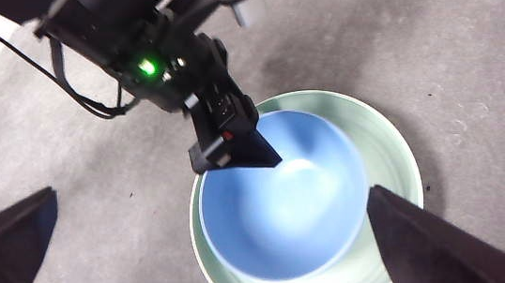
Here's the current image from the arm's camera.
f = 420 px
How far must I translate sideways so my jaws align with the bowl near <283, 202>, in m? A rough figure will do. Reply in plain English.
Relative to the jaws, the side-to-side position of the bowl near <283, 202> is 0.06 m right.
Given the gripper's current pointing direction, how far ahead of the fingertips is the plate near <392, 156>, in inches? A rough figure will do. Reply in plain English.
In the gripper's forward direction, the gap from the tips to the plate near <392, 156> measures 8 in.
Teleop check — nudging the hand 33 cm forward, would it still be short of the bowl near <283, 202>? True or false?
false
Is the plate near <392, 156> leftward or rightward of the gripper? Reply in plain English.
Relative to the end effector, the plate near <392, 156> falls on the right.
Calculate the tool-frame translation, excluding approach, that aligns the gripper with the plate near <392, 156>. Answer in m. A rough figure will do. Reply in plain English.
The sideways and vertical offset from the gripper's axis to the plate near <392, 156> is 0.15 m right and 0.10 m down.
